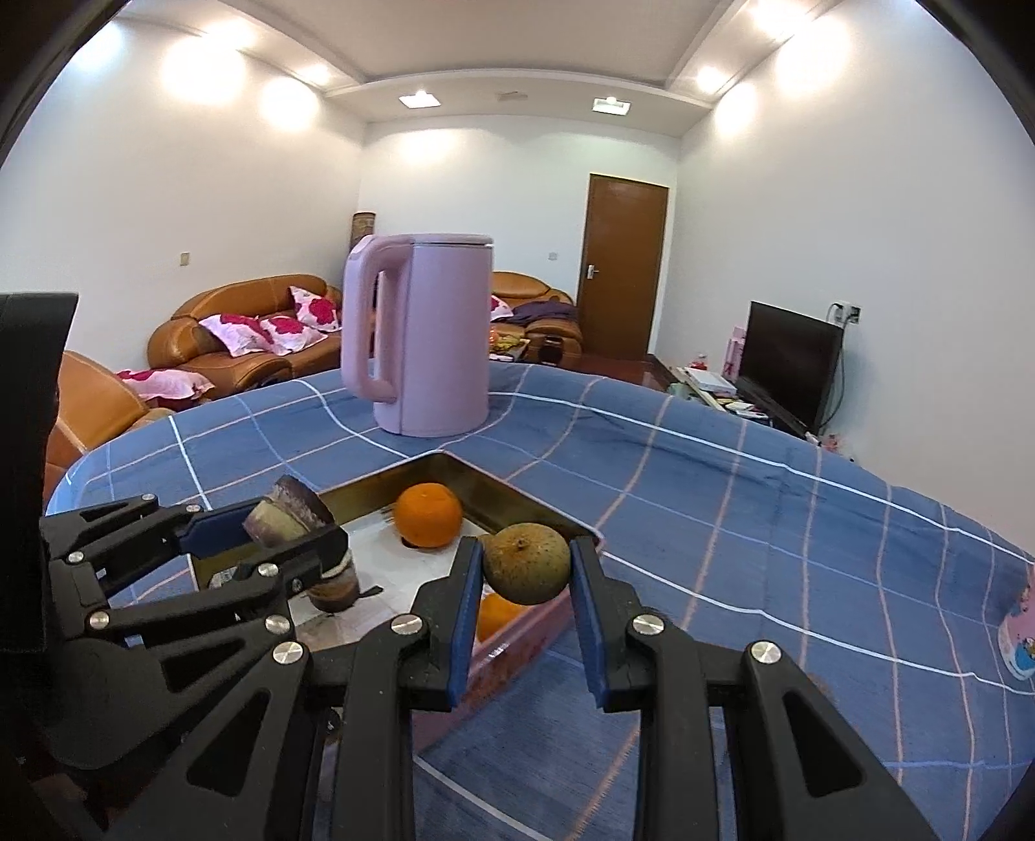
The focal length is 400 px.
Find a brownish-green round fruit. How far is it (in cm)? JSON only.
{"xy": [526, 565], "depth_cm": 10.6}
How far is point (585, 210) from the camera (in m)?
3.676
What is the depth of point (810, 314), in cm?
145.9
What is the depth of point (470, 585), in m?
0.094
